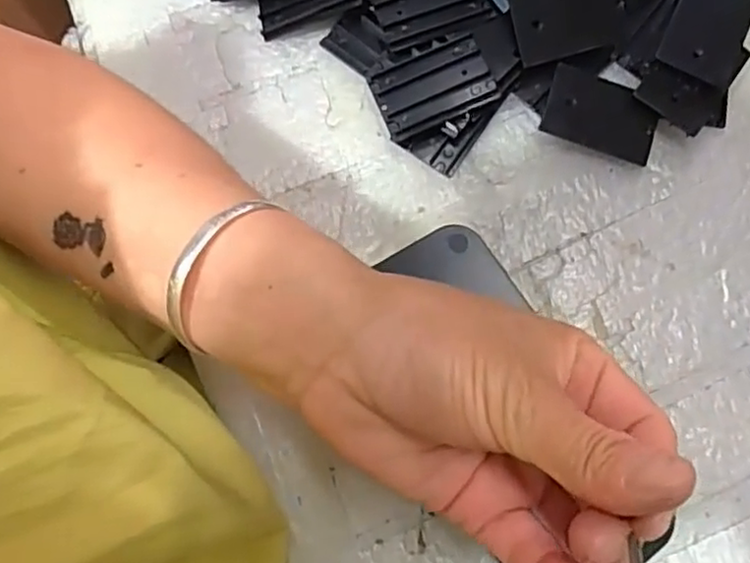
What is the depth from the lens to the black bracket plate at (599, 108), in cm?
32.6
